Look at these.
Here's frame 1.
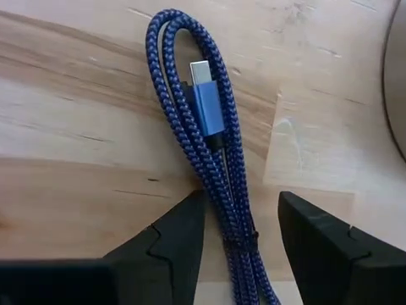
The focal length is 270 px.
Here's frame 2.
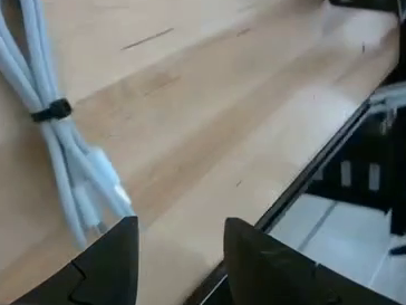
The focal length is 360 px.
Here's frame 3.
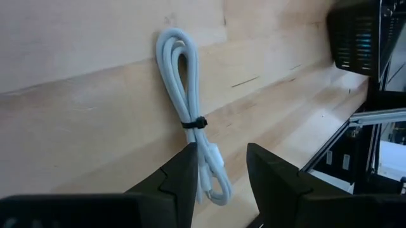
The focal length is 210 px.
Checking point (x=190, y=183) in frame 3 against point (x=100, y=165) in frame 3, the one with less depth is point (x=190, y=183) in frame 3.
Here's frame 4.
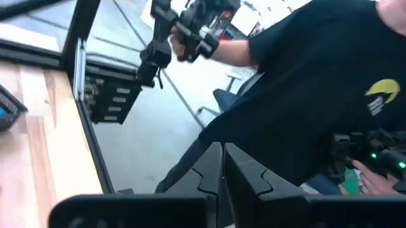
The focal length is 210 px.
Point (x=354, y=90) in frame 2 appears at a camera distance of 39.5 cm.
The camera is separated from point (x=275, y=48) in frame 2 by 26.1 cm.
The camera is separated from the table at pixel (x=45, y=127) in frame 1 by 10.0 cm.
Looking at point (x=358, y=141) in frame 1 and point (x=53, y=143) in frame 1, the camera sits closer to point (x=53, y=143) in frame 1.
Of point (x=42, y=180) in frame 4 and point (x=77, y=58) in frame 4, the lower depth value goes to point (x=42, y=180) in frame 4.
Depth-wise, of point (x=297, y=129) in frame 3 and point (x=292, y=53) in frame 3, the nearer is point (x=292, y=53) in frame 3.
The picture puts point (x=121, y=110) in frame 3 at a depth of 10.9 cm.
